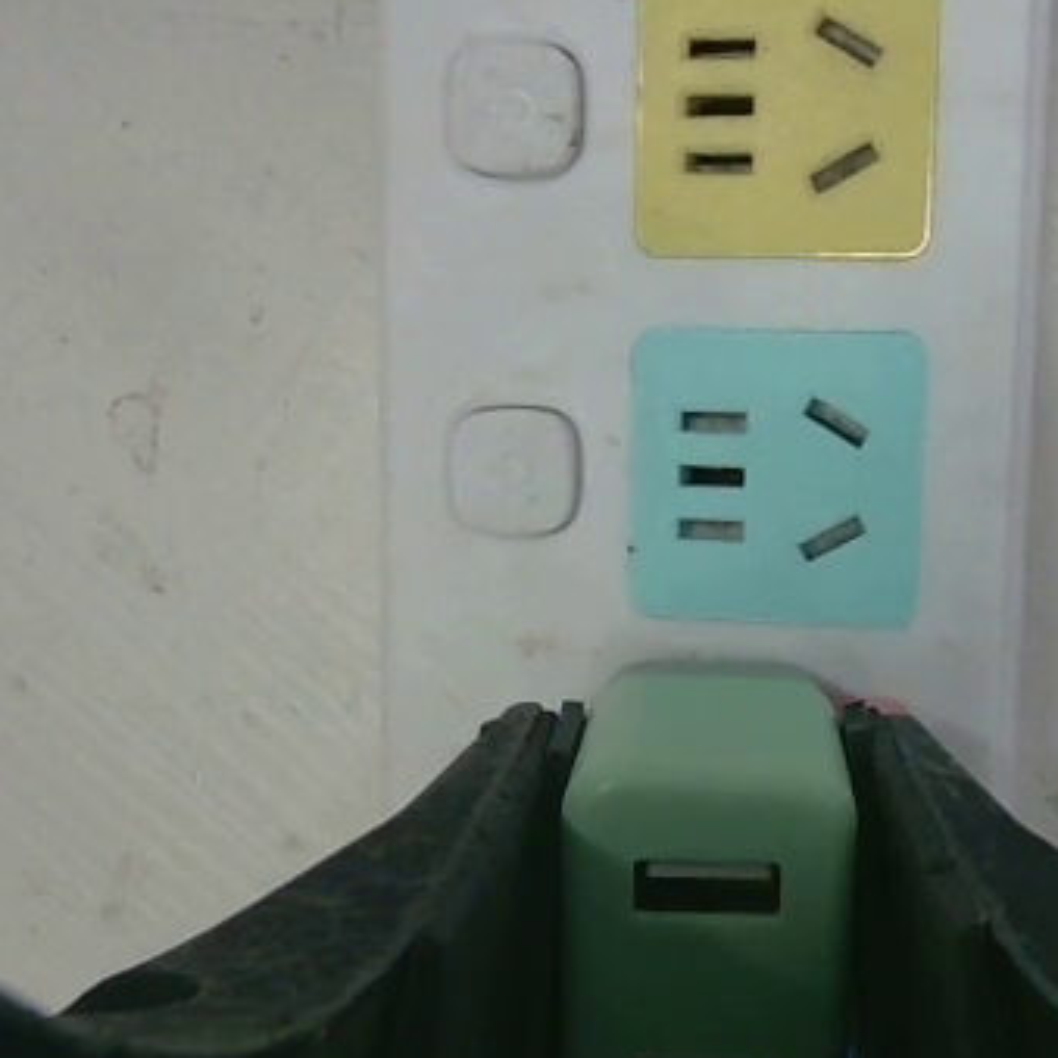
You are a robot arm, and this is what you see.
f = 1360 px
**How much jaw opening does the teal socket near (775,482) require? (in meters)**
Somewhere near 0.034 meters.

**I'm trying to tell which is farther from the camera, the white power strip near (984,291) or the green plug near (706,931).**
The white power strip.

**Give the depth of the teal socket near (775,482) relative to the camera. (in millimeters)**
Approximately 161 millimeters.

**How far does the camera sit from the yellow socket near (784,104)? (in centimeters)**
Maybe 15.7 centimeters.

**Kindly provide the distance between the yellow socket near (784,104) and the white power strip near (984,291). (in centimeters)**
It comes to 3.2 centimeters.

